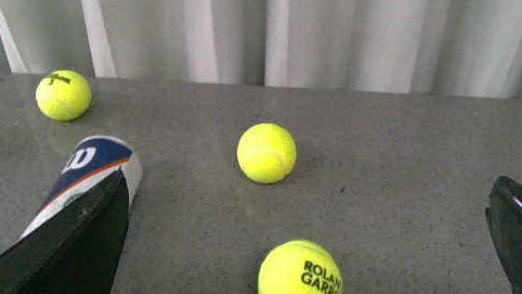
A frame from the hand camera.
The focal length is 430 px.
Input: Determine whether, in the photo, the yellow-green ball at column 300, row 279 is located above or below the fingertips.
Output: In the photo, the yellow-green ball at column 300, row 279 is below the fingertips.
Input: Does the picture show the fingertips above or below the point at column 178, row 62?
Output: The fingertips appear below the point at column 178, row 62 in the picture.
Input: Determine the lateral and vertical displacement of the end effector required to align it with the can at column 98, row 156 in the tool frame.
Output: In the end effector's frame, pointing the fingers straight at the can at column 98, row 156 calls for a shift of 0.17 m to the left and 0.20 m down.
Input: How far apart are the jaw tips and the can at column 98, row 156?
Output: The Euclidean distance from the gripper fingertips to the can at column 98, row 156 is 0.37 m.
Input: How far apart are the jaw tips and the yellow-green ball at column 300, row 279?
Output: The Euclidean distance from the gripper fingertips to the yellow-green ball at column 300, row 279 is 0.26 m.
